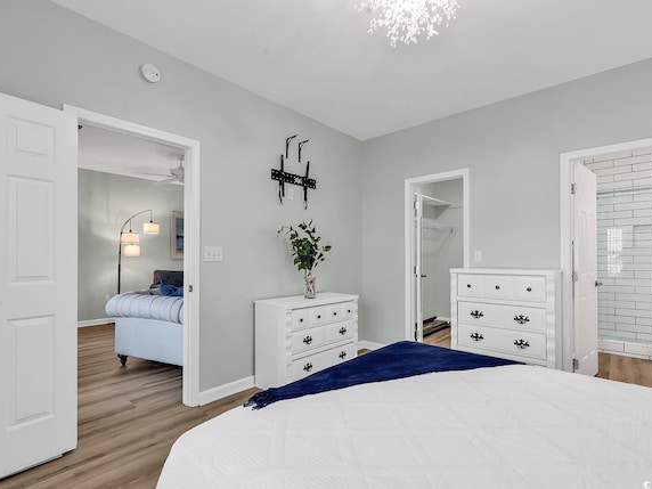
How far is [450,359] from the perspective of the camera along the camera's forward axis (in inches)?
73.5

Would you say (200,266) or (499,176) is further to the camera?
(499,176)

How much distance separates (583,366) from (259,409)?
3216 mm

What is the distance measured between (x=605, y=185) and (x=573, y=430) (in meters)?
4.42

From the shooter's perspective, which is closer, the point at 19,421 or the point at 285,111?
the point at 19,421

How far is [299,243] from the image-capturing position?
352 cm

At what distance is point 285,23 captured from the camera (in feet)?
7.64

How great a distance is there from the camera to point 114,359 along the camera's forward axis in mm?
4028

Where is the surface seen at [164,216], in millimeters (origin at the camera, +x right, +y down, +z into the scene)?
(-3134, -554, 6927)

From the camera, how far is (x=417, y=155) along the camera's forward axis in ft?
13.5

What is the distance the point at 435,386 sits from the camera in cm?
146

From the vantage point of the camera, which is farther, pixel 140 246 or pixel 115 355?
pixel 140 246

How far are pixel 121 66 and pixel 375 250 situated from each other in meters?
3.14

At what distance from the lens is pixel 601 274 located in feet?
14.9

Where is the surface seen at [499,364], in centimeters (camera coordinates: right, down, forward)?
(85, 59, 182)

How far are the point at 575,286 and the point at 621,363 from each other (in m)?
1.57

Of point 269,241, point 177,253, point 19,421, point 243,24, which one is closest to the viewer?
point 19,421

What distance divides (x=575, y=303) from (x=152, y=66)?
151 inches

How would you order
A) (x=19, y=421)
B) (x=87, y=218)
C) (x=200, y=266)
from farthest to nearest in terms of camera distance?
(x=87, y=218) → (x=200, y=266) → (x=19, y=421)

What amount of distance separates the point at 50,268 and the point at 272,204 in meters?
1.87

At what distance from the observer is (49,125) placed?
6.47 feet

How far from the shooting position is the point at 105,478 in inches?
72.7

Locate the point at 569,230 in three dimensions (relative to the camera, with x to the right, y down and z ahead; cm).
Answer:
(207, -12, 317)
